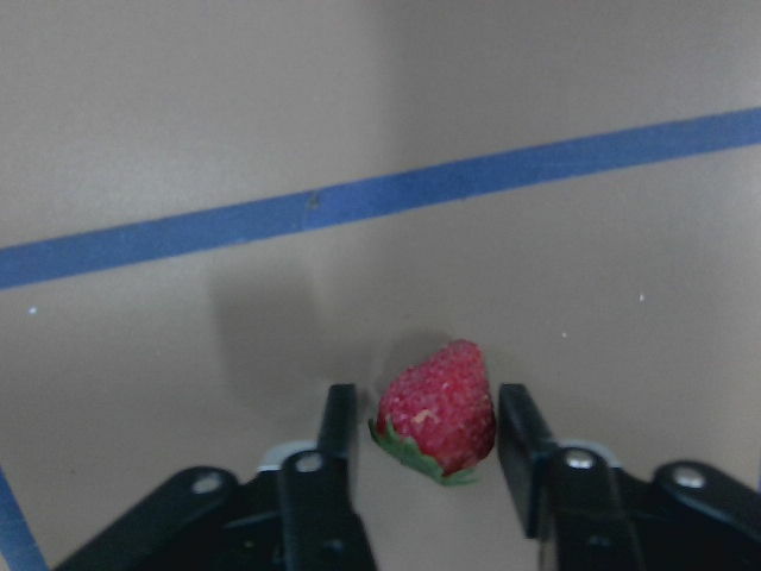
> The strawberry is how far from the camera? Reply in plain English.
Close to 13.1 cm.
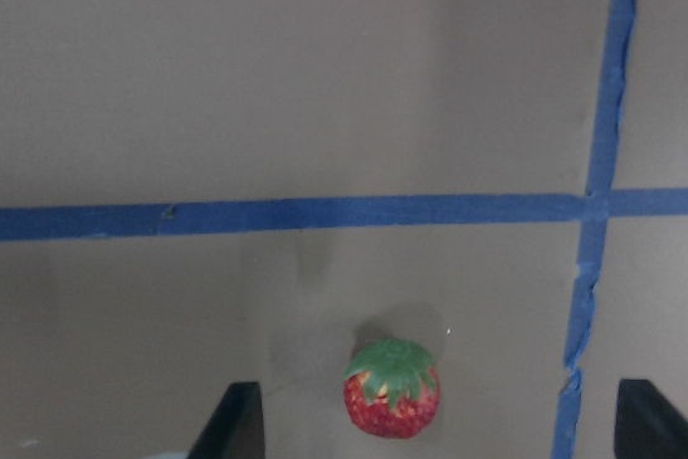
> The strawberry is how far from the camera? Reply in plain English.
Close to 18.2 cm.
